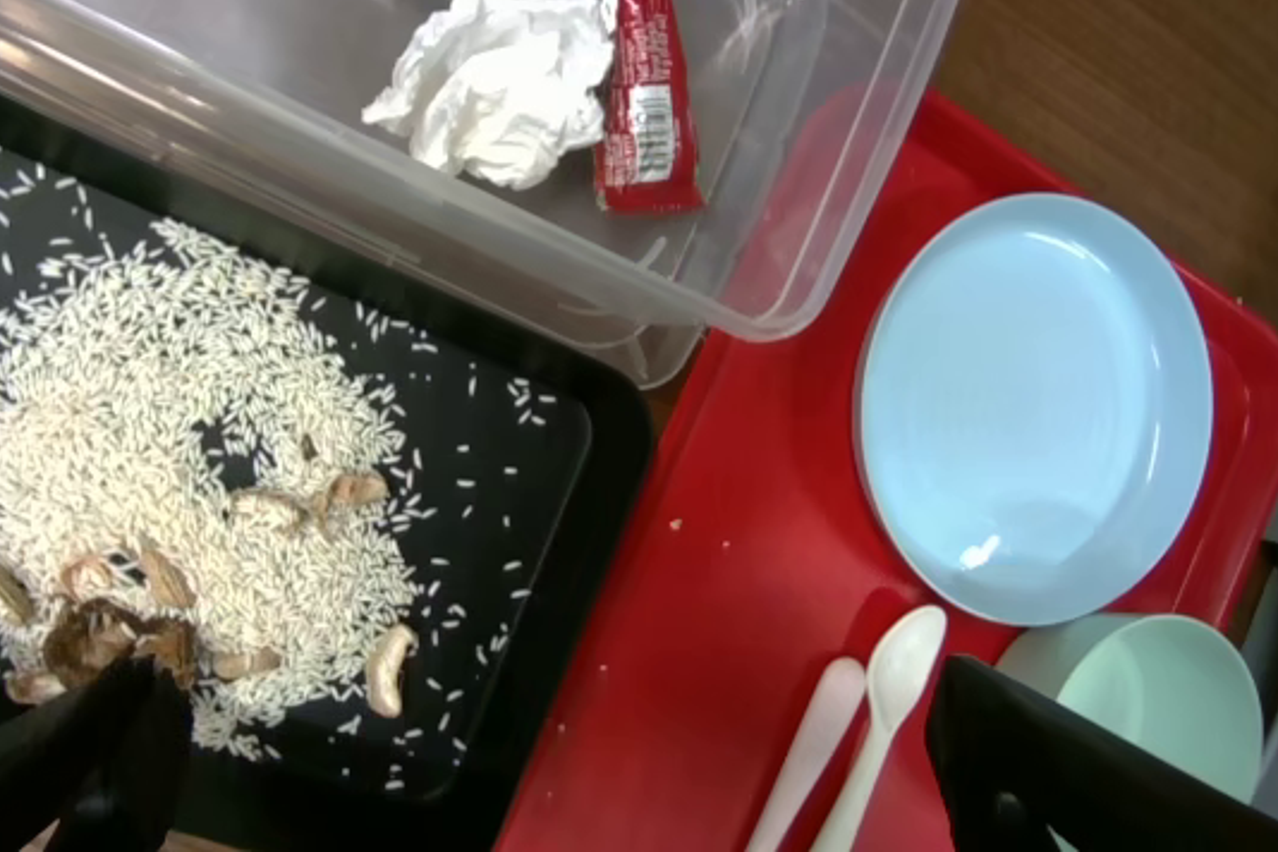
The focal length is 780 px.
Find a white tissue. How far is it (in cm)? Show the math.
Position in the image: (491, 101)
Endpoints: (386, 89), (592, 89)
Size in the image = 592 - 386 = 206 px
True size ≈ 6.8 cm
Distance = focal length × true size / size in the image = 780 × 6.8 / 206 = 25.7 cm
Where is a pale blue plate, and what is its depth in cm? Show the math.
Position in the image: (1032, 400)
Endpoints: (1035, 195), (1035, 623)
Size in the image = 623 - 195 = 428 px
True size ≈ 18.8 cm
Distance = focal length × true size / size in the image = 780 × 18.8 / 428 = 34.3 cm
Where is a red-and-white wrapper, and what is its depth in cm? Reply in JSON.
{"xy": [644, 149], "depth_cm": 27.8}
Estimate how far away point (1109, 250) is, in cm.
34.9
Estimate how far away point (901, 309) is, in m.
0.333
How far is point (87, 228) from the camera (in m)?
0.257
